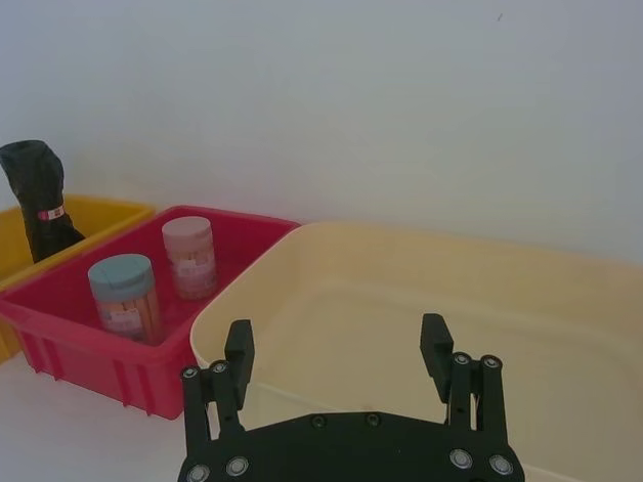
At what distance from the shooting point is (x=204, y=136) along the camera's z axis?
0.47 m

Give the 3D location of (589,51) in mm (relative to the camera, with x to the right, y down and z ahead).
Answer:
(227, -161, 339)

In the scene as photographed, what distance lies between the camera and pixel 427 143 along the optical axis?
40.5 cm

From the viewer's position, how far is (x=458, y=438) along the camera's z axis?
0.10 m

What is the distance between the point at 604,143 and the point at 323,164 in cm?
26.7

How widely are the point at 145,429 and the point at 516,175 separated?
15.42 inches

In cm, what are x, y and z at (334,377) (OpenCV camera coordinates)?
(1.1, 11.6, 34.1)

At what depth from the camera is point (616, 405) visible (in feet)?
1.02

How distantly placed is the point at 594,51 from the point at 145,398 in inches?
17.86

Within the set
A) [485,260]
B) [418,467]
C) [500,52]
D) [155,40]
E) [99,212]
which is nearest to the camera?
[418,467]

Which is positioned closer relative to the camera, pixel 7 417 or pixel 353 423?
pixel 353 423

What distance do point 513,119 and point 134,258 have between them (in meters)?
0.37

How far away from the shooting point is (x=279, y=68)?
0.42m

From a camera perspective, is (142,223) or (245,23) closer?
(245,23)

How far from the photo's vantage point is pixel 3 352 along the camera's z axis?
35.1 cm

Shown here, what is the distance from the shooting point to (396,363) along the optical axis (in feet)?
1.16

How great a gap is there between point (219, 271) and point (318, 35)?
28.3cm

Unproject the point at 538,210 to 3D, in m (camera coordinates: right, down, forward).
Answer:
(0.215, -0.031, 0.399)

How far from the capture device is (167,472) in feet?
0.87

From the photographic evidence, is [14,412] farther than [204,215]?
No

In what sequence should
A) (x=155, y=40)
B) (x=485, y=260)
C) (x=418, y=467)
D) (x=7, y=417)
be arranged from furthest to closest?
(x=155, y=40), (x=485, y=260), (x=7, y=417), (x=418, y=467)

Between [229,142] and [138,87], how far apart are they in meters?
0.13

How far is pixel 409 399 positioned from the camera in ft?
1.04
